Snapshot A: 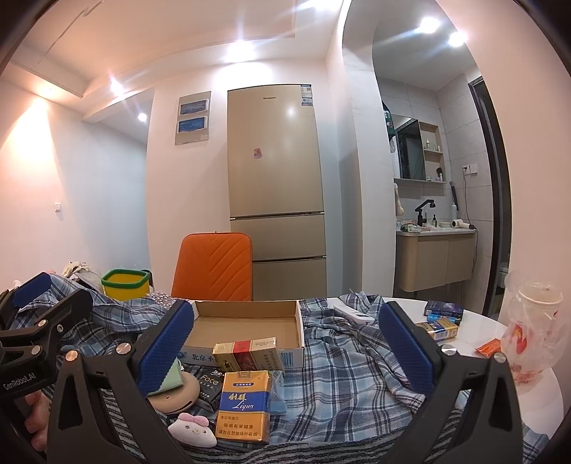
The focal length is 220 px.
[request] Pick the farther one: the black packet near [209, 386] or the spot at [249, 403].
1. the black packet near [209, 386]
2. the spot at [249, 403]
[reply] 1
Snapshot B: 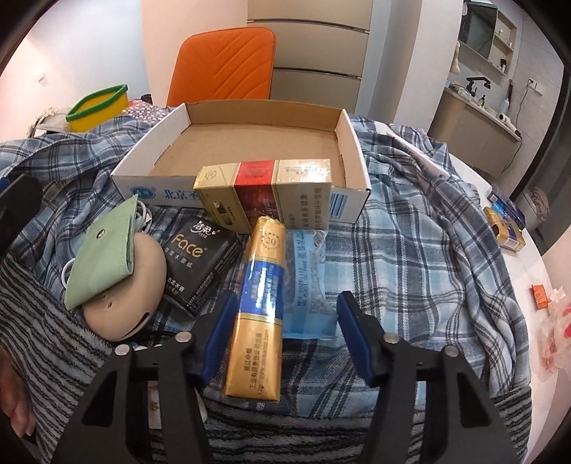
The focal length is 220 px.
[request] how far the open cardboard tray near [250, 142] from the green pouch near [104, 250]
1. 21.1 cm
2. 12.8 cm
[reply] 1
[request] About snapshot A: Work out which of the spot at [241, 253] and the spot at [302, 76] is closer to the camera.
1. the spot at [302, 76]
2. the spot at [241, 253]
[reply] 2
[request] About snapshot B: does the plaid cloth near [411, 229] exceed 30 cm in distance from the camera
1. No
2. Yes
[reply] 1
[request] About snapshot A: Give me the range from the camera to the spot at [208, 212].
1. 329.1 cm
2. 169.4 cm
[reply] 2
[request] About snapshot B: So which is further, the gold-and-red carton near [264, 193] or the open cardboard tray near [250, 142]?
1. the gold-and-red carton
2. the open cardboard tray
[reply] 2
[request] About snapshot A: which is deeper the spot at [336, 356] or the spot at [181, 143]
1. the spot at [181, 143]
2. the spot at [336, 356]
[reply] 1
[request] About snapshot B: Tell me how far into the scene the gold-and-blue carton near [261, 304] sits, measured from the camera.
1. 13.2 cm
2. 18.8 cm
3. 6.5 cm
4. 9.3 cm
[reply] 4
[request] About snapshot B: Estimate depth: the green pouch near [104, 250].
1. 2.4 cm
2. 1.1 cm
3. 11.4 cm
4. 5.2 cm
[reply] 3
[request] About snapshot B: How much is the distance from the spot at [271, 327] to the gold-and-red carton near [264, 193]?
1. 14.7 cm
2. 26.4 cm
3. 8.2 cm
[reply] 3
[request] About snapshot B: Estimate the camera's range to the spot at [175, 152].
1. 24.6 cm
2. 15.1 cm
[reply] 1
